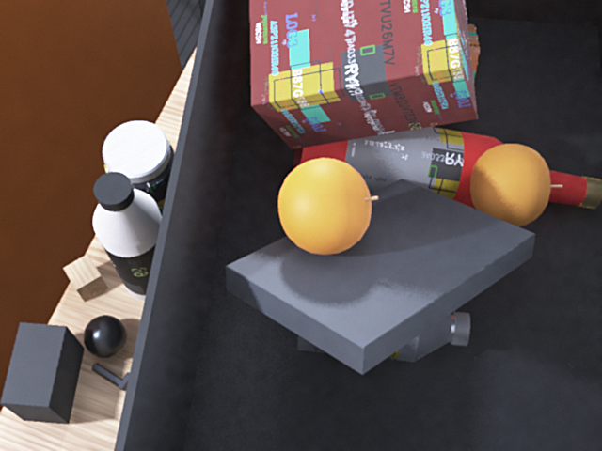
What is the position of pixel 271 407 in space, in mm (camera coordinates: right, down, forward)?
(-27, 165, 752)

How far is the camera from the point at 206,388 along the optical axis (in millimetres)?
760

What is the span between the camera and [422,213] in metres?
0.711

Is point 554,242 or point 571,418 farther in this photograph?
point 554,242

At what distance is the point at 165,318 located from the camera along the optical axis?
2.001 feet

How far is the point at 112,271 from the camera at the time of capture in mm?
817

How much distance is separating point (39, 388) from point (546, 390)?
0.448m

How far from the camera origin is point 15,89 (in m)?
1.195

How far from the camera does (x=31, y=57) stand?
120.8cm

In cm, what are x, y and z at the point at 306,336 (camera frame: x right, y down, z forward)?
(0.4, 8.0, 59.4)

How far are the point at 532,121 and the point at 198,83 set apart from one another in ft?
1.321

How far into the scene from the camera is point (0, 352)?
1408mm

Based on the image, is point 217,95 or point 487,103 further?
point 487,103

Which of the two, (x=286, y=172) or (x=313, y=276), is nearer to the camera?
(x=313, y=276)

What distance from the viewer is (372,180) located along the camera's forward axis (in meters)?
0.771

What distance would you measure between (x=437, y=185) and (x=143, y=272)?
0.928ft

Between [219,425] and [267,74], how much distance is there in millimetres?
315
